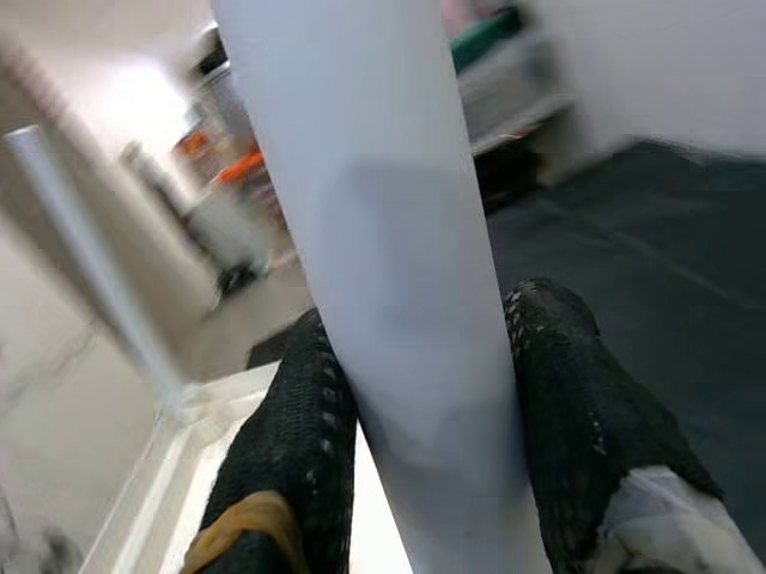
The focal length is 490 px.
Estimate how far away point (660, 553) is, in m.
0.064
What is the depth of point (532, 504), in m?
0.080
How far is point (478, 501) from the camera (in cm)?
7.6
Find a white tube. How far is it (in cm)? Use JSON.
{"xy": [347, 83], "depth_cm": 5.9}
